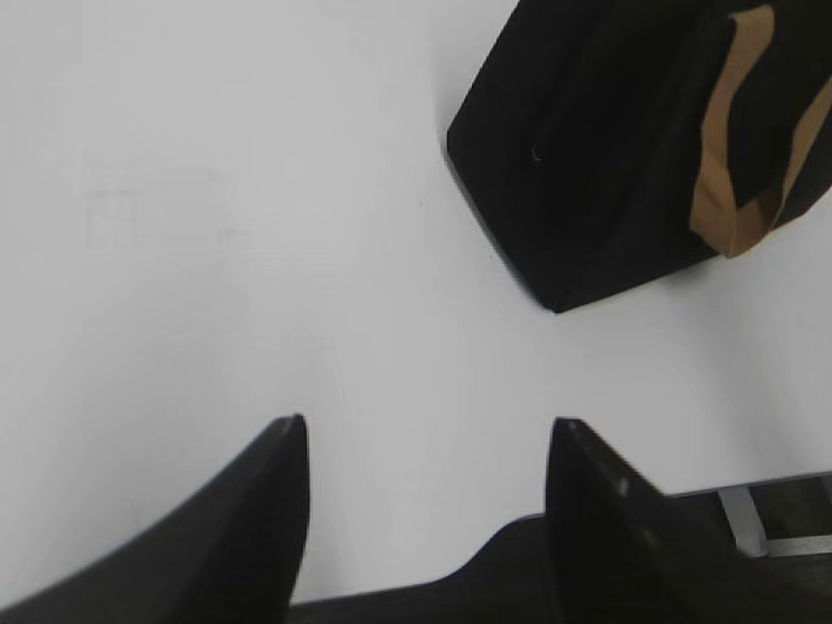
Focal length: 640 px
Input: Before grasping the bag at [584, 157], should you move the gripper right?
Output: Yes.
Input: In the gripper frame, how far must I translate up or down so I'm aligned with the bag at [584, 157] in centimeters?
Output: 2.1 cm up.
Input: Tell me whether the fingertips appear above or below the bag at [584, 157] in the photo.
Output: Below.
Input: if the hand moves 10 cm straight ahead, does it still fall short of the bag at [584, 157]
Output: Yes.
